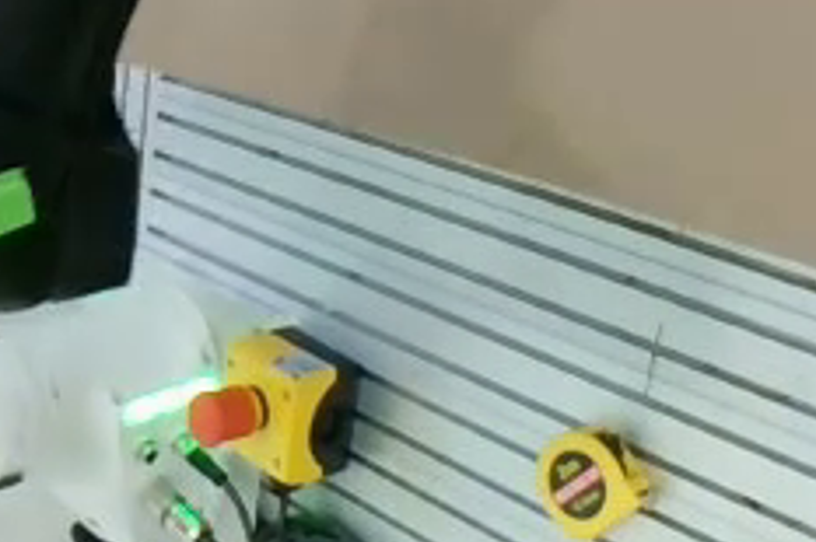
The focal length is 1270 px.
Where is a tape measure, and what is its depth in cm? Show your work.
Pixel: (597, 487)
Edges: (561, 439), (617, 523)
Apparent size = √((617 - 561)² + (523 - 439)²) = 101 px
Physical size ≈ 5.6 cm
Distance from the camera = focal length × physical size / apparent size = 1270 × 5.6 / 101 = 70.4 cm
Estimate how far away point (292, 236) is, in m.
0.86
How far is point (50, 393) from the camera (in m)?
0.82
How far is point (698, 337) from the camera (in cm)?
65.0
